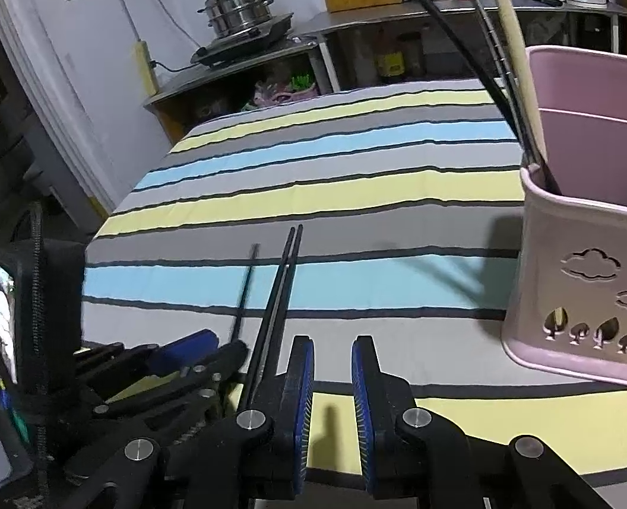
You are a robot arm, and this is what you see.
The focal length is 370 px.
Farther one, the spot at <93, 225> or the spot at <526, 229>? The spot at <93, 225>.
Check whether the distance from the camera to the spot at <37, 132> is below 220 centimetres. True or false? True.
How far from the spot at <93, 225> is the spot at <231, 196>? 190.1 centimetres.
Give me the direct distance from the spot at <395, 314> to the spot at <228, 146>. 38.8 centimetres.
What's the depth to the spot at <231, 196>? 39.1 centimetres.
Between the spot at <445, 386> and the spot at <395, 314>, which is nearer the lens? The spot at <445, 386>.
Length of the straight line joining the spot at <526, 229> and the spot at <37, 132>? 214.6 centimetres.
